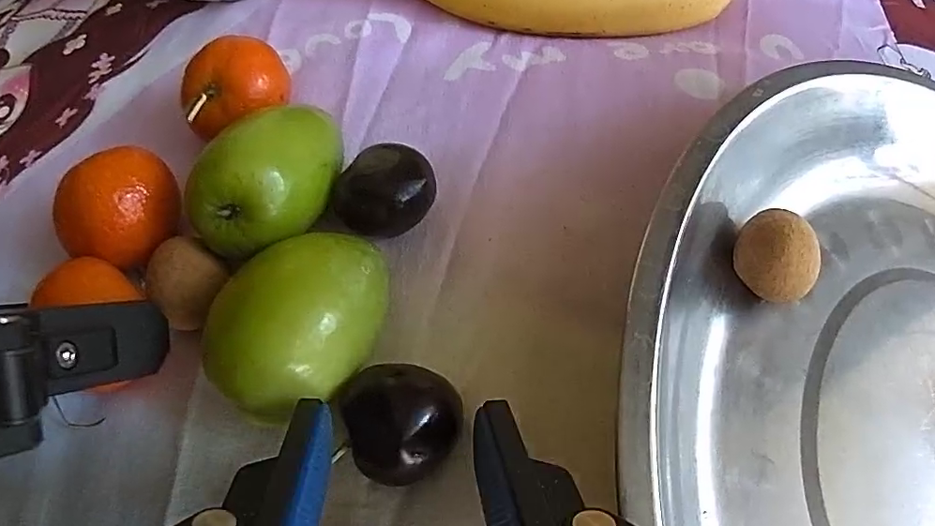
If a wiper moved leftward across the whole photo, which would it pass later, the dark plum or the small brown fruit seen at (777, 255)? The dark plum.
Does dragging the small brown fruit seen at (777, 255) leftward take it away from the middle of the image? No.
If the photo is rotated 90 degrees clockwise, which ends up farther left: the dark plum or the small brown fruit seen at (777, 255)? The dark plum.
